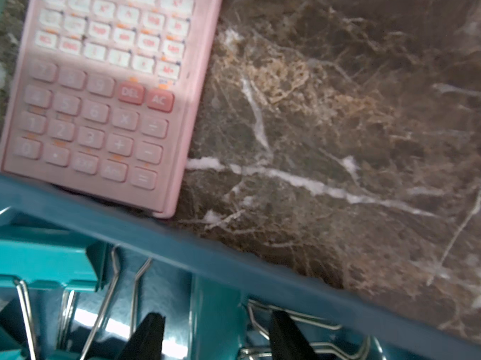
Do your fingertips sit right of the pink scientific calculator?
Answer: Yep.
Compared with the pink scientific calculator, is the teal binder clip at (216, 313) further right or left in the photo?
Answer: right
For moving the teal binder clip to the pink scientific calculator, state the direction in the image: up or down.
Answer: up
